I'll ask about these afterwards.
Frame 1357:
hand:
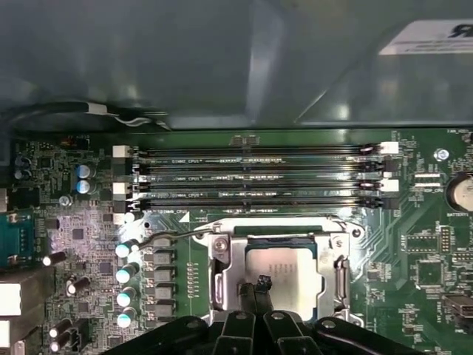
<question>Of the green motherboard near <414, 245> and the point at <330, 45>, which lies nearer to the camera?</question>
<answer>Should be the point at <330, 45>.</answer>
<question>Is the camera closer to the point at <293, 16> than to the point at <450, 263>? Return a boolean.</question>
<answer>true</answer>
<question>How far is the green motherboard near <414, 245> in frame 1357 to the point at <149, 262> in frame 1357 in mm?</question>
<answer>163 mm</answer>
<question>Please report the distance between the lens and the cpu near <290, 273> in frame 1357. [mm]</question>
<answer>Looks like 171 mm.</answer>
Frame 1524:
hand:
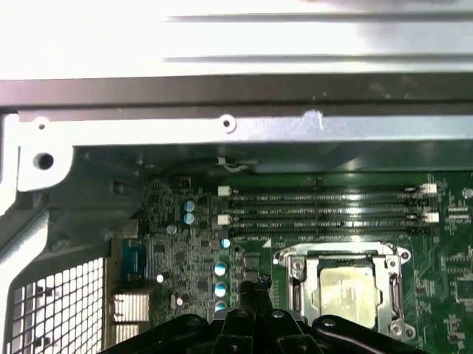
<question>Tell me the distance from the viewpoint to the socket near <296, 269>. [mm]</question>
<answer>Maybe 216 mm.</answer>
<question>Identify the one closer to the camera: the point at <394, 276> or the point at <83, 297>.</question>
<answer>It looks like the point at <83, 297> is nearer.</answer>
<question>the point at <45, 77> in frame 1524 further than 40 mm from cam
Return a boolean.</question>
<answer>true</answer>
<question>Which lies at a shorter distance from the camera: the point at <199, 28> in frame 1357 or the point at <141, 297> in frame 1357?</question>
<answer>The point at <199, 28> in frame 1357 is closer to the camera.</answer>
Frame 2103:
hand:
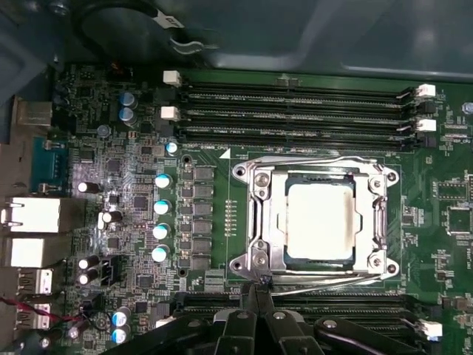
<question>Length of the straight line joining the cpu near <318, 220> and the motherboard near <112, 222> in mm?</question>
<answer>Roughly 121 mm in a straight line.</answer>
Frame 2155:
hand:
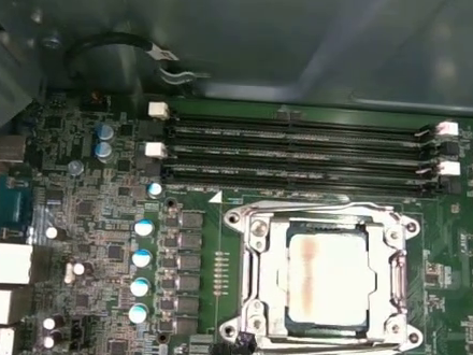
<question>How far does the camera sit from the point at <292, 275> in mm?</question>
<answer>About 212 mm.</answer>
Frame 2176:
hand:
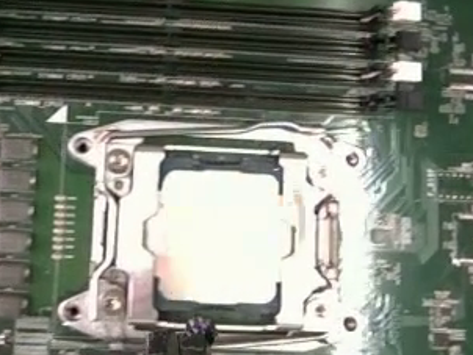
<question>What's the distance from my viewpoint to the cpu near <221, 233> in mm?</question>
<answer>Approximately 212 mm.</answer>
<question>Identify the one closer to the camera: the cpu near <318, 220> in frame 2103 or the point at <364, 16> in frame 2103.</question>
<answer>Going with the point at <364, 16> in frame 2103.</answer>
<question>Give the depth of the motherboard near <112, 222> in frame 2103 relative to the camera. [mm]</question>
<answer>Approximately 173 mm.</answer>
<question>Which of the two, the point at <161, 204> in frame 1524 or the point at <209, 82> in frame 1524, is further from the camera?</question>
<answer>It's the point at <161, 204> in frame 1524.</answer>
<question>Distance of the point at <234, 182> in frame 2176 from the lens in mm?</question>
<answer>Maybe 213 mm.</answer>
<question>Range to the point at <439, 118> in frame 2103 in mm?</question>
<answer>I'd say 188 mm.</answer>
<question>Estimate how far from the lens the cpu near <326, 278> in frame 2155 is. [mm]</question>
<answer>213 mm or so.</answer>
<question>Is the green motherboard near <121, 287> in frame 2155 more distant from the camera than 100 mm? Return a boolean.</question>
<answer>true</answer>
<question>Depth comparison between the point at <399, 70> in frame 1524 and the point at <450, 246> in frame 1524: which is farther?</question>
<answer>the point at <450, 246> in frame 1524</answer>
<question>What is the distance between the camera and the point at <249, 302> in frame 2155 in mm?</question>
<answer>The depth is 209 mm.</answer>
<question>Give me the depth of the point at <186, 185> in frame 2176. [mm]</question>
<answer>Around 210 mm.</answer>
